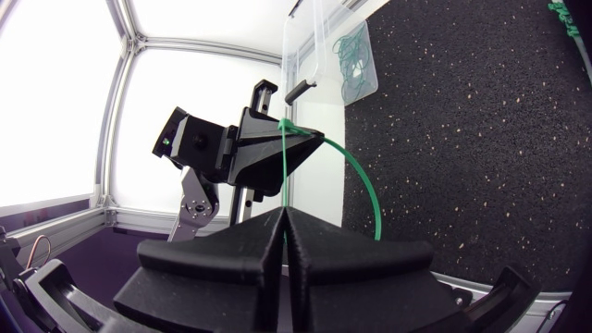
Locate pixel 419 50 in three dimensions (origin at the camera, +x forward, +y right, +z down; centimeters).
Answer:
(31.5, 26.0, -20.8)

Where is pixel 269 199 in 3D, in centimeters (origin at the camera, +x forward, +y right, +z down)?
(86.9, -7.4, 18.2)

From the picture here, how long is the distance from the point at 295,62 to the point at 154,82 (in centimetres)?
59.5

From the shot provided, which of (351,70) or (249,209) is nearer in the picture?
(249,209)

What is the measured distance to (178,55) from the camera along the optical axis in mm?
751

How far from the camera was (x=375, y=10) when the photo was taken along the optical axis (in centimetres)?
43.7

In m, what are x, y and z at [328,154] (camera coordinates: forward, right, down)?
(0.632, 0.126, -0.003)

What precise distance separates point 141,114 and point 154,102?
7.5 cm

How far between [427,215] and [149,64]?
104.7 centimetres

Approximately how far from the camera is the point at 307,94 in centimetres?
44.1

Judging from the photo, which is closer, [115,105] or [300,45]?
[300,45]

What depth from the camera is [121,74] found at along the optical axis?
619mm

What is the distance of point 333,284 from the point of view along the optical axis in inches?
1.62

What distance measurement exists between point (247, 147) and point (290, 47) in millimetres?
465

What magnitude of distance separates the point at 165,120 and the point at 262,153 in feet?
2.396

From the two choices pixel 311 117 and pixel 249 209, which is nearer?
pixel 249 209

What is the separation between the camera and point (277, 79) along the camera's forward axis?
36.17 inches

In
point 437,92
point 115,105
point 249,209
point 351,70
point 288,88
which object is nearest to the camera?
point 249,209

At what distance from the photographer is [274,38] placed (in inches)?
30.46

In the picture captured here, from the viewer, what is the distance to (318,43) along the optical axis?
348mm

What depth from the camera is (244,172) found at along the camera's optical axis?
0.563 feet

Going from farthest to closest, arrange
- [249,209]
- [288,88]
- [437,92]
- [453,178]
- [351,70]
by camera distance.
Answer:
[288,88], [351,70], [437,92], [453,178], [249,209]

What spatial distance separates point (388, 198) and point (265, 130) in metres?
0.331
